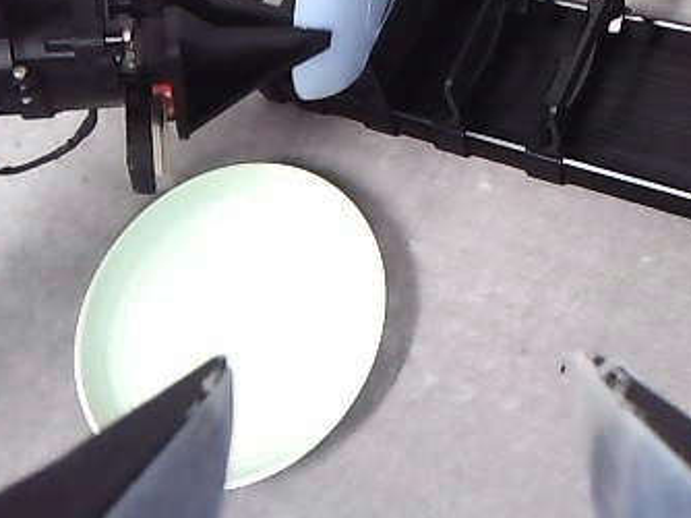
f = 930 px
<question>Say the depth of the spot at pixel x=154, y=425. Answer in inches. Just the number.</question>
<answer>4.2</answer>
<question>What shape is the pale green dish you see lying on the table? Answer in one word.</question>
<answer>Round</answer>
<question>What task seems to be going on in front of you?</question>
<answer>Handling dishes with a rack</answer>
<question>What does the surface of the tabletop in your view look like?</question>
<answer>Mottled grey</answer>
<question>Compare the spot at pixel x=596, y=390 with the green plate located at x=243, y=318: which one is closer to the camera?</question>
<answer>spot at pixel x=596, y=390</answer>
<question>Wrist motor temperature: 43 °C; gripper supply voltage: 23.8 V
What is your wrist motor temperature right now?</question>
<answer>43 °C</answer>
